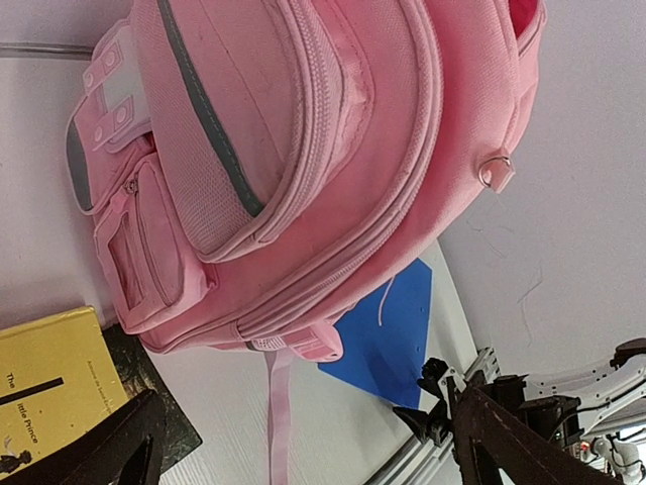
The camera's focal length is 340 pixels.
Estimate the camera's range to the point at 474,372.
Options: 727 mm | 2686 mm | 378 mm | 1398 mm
727 mm
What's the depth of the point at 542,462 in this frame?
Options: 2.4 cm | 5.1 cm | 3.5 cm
5.1 cm
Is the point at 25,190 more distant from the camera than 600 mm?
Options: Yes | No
No
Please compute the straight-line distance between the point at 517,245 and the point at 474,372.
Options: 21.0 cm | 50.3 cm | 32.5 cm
32.5 cm
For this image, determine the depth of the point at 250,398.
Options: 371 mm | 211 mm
371 mm
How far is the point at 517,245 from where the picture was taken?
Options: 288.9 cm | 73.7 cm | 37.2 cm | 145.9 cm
73.7 cm
